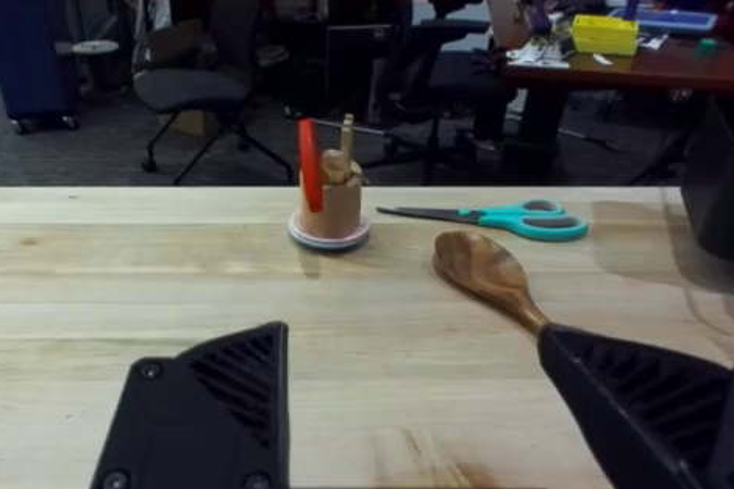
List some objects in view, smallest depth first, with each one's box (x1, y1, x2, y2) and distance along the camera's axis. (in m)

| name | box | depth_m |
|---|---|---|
| wooden utensil handle | [512, 303, 550, 337] | 0.448 |
| wooden spoon | [433, 231, 550, 336] | 0.500 |
| brown cup | [300, 162, 362, 239] | 0.536 |
| white plate | [287, 209, 370, 252] | 0.545 |
| teal scissors | [378, 200, 589, 242] | 0.585 |
| yellow box | [572, 14, 639, 56] | 1.762 |
| black office chair | [361, 0, 517, 184] | 2.108 |
| black office chair | [134, 0, 294, 184] | 2.344 |

